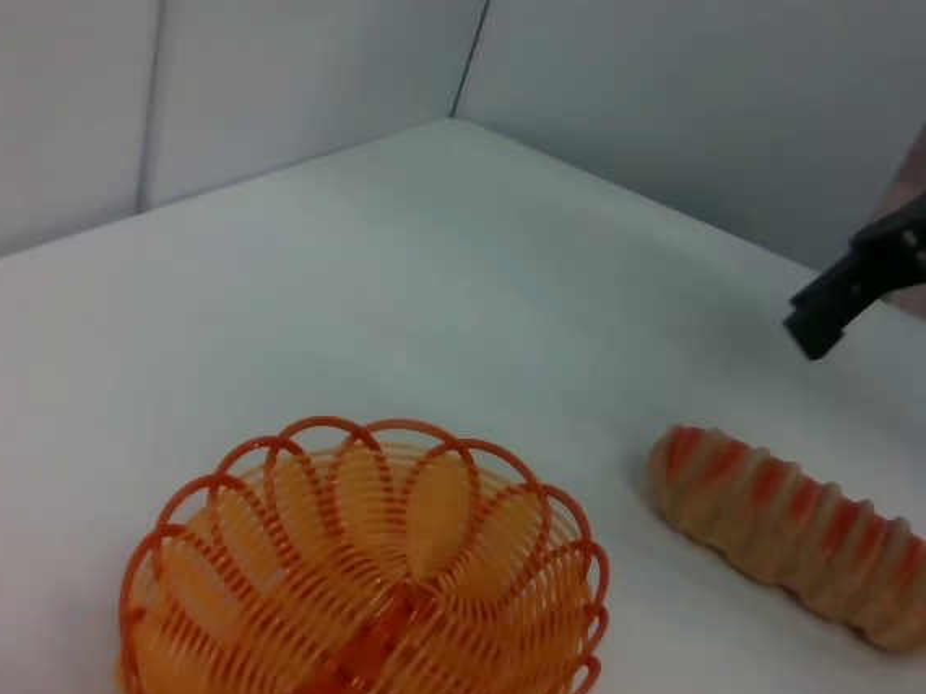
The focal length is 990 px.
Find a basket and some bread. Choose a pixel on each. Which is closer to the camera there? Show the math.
Basket: at (371, 608), depth ≈ 34.2 cm
Bread: at (787, 529), depth ≈ 40.0 cm
Compare the depths: 34.2 < 40.0
Answer: basket
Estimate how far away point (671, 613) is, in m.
0.389
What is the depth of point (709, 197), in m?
0.819
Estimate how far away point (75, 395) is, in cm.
41.1
